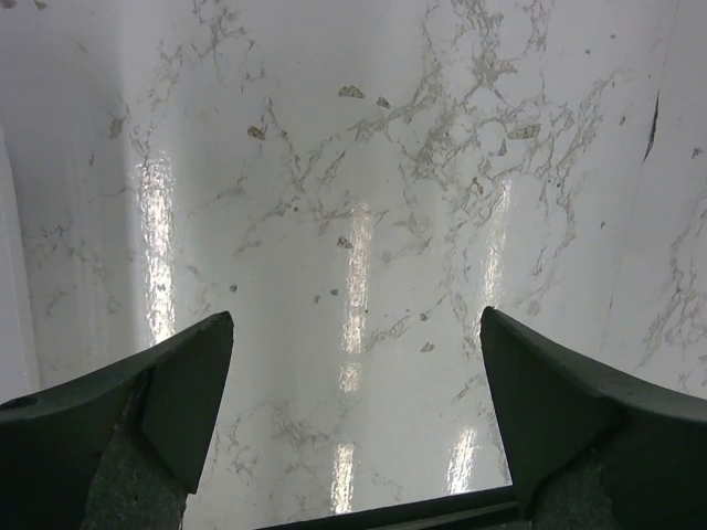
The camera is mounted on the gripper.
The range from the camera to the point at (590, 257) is 34.5cm.
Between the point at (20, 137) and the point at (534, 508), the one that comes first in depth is the point at (534, 508).
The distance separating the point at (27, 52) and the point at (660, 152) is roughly 42.1cm.
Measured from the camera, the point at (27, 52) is 20.8cm away.
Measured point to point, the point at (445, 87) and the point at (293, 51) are 9.8cm apart.
